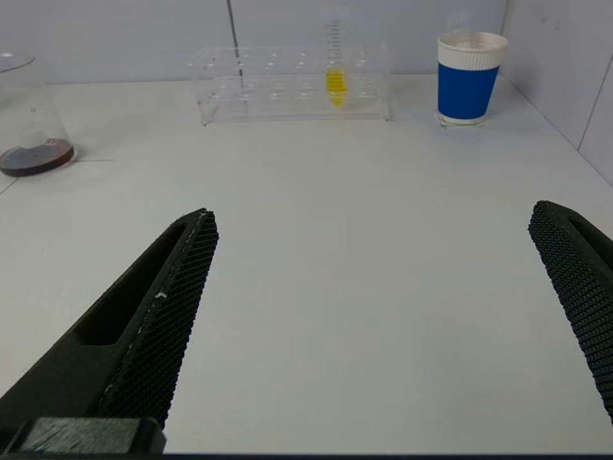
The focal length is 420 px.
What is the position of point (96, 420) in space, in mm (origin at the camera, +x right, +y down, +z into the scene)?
(-31, 28, 63)

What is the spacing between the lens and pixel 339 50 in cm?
62.2

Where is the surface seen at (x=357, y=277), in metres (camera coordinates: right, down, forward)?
(0.038, 0.035, 0.302)

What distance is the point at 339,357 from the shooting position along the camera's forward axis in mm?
250

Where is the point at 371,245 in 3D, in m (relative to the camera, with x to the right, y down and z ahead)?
(0.053, 0.013, 0.329)

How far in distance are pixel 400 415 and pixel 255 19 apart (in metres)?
0.59

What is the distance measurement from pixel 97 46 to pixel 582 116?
2.225ft

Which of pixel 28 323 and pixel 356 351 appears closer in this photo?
pixel 356 351

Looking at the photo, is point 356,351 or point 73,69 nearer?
point 356,351

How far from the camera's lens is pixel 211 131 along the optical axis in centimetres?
51.7

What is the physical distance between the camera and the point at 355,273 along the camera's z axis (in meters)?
0.31

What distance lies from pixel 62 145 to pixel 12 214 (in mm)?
104

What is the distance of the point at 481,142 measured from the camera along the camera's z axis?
1.496 feet

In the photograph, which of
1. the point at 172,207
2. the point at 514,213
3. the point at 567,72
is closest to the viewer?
the point at 514,213

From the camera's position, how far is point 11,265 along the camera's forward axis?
0.34m

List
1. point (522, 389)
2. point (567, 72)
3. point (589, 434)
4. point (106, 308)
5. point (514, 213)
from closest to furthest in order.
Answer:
point (106, 308), point (589, 434), point (522, 389), point (514, 213), point (567, 72)

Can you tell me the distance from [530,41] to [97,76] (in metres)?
0.65

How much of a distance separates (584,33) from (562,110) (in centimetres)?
8.1

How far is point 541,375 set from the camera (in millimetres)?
226

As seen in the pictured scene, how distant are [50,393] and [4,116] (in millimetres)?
453

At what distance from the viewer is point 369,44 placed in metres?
0.63

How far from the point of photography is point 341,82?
1.642ft
